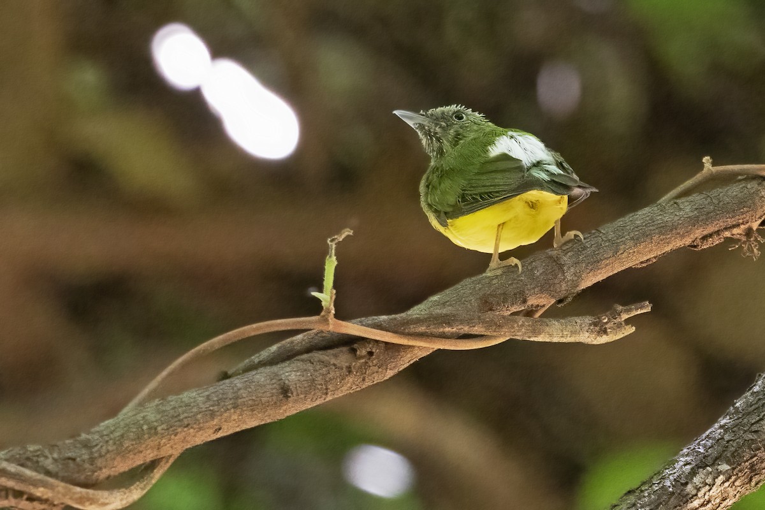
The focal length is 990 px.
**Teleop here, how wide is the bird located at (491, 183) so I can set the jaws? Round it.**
2in

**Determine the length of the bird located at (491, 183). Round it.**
3in

